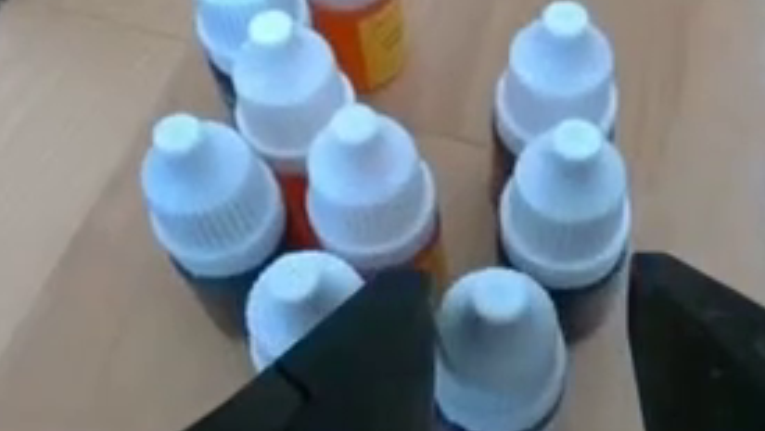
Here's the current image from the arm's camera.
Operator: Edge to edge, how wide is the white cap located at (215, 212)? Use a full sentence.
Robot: The real-world width of the white cap located at (215, 212) is close to 1.6 cm.
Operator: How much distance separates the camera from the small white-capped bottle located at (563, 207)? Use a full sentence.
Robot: From the lens, the small white-capped bottle located at (563, 207) is about 11.3 cm away.
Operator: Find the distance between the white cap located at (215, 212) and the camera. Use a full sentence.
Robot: From the lens, the white cap located at (215, 212) is about 11.7 cm away.
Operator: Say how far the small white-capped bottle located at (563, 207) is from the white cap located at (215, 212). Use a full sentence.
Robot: A string stretched from the small white-capped bottle located at (563, 207) to the white cap located at (215, 212) would measure 4.5 cm.
